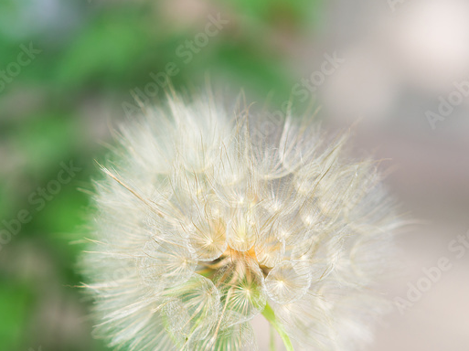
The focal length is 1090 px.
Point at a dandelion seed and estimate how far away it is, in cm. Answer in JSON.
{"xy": [235, 243], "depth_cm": 29.5}
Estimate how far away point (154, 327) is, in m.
0.299
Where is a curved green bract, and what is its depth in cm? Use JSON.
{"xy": [290, 350], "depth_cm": 26.6}
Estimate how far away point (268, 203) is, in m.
0.295
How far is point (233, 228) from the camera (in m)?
0.294
